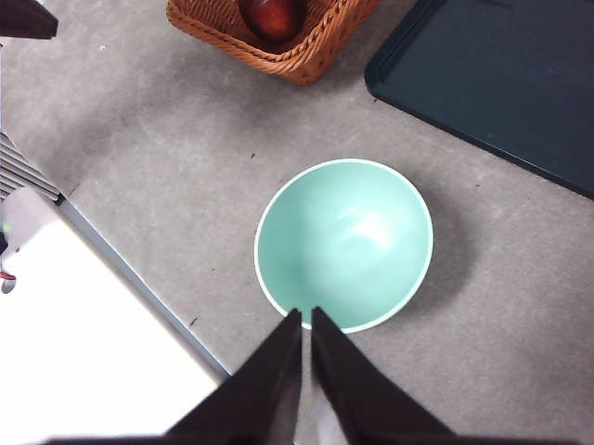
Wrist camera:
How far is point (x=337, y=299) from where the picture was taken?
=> approx. 30.5 centimeters
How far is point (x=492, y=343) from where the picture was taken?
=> approx. 27.3 centimeters
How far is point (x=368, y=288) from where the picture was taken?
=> approx. 30.8 centimeters
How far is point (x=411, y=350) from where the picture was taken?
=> approx. 28.8 centimeters
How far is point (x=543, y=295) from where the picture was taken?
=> approx. 27.3 centimeters
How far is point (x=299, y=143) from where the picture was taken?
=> approx. 38.4 centimeters
